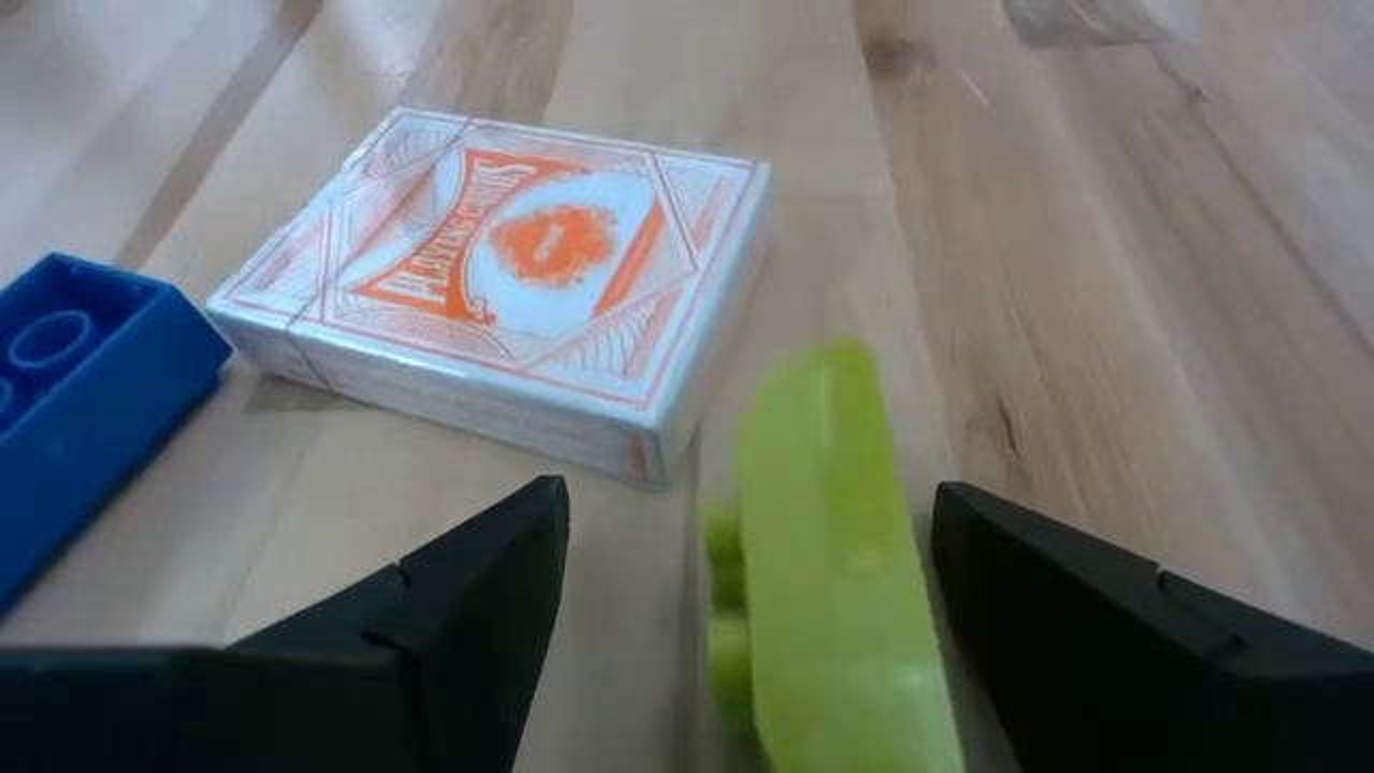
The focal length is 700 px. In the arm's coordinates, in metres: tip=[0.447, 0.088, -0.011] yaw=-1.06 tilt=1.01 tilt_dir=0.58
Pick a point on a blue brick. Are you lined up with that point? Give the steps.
Blue brick: pixel (112, 351)
Going straight down, the gripper lands at: (757, 529)
Error right in the picture ≈ -0.108 m
Error up in the picture ≈ 0.025 m
Picture right, in the arm's axes = (cos(yaw), sin(yaw)) = (cos(-1.06), sin(-1.06)) = (0.489, -0.872)
Picture up, in the arm's axes = (-sin(yaw), cos(yaw)) = (0.872, 0.489)
Move = error right × picture right + error up × picture up = -0.108 × (0.489, -0.872) + 0.025 × (0.872, 0.489) = (-0.031, 0.106) m
Goal = tip + move = (0.447, 0.088) + (-0.031, 0.106) = (0.416, 0.194) m
Length of the move = √((-0.031)² + 0.106²) = 0.110 m
Lined up (within 0.02 m)? 0.110 ≥ 0.02, so no
